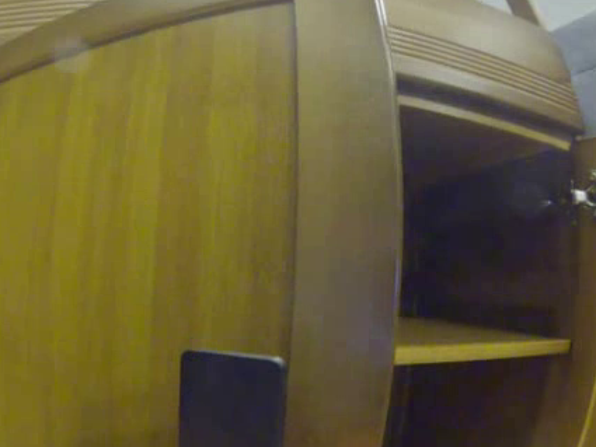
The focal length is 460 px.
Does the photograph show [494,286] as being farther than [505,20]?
Yes

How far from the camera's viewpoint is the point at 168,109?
0.179 meters

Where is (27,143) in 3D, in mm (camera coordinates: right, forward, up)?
(-128, 187, 49)

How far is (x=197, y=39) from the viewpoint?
182mm

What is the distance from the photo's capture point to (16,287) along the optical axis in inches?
6.91

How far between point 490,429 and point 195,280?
0.514 metres

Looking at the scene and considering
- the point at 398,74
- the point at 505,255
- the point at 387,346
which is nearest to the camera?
the point at 387,346

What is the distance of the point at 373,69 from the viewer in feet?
0.504

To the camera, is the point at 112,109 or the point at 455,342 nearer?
the point at 112,109

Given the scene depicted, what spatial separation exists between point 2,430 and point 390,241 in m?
0.207

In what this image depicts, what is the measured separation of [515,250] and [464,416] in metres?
0.269

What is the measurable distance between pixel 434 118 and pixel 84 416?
1.253 feet

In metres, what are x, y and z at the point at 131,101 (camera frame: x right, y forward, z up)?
(-0.070, 0.182, 0.063)

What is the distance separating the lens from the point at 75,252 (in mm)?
174

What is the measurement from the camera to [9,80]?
0.198 m

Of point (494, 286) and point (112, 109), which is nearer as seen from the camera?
point (112, 109)

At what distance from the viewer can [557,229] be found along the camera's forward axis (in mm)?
441

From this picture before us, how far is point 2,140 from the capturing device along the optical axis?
0.191m

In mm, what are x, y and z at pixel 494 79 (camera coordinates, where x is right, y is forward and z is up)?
(197, 392, 164)

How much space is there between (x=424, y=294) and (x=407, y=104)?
0.411 meters

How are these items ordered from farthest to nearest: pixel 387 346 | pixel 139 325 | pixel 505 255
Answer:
pixel 505 255 → pixel 139 325 → pixel 387 346

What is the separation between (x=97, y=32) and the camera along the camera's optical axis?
190 millimetres

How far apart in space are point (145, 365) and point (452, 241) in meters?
0.562
